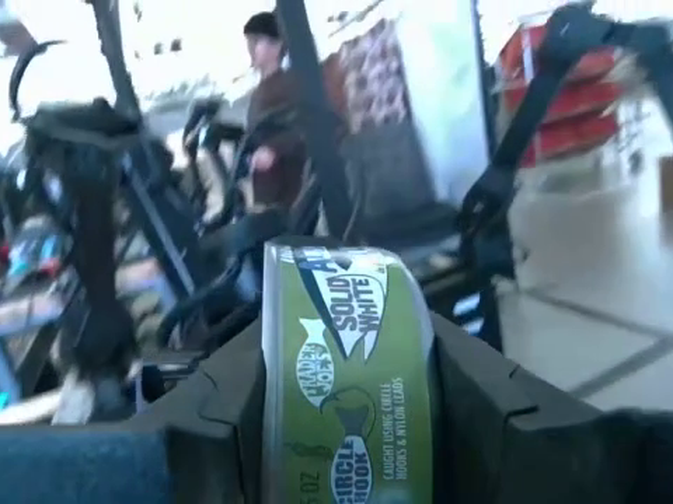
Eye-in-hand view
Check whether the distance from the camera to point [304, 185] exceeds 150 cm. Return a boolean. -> False
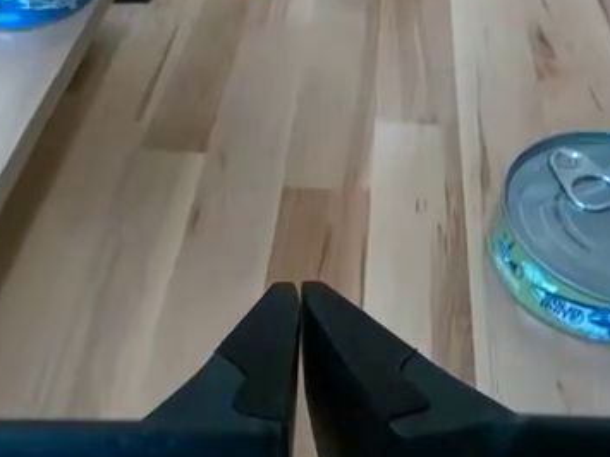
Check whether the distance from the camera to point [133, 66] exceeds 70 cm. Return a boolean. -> False
